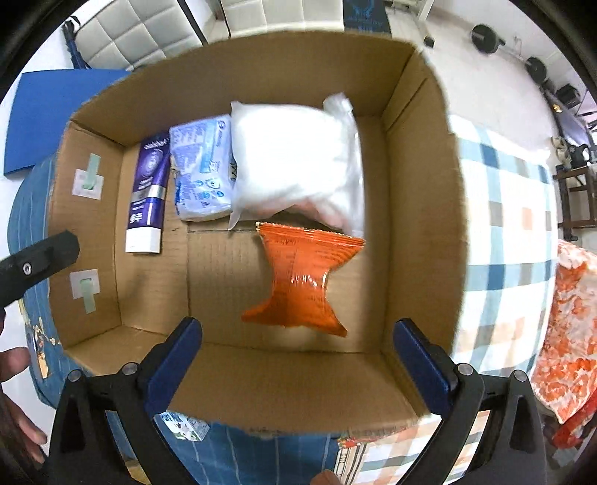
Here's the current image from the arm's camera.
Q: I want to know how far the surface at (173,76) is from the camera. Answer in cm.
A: 11.6 centimeters
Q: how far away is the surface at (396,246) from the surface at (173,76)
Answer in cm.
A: 23.1 centimeters
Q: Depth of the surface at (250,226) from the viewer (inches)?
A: 8.3 inches
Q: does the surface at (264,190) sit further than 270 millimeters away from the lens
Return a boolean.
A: false
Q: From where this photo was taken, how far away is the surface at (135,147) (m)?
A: 0.208 meters
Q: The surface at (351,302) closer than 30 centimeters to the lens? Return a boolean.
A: true
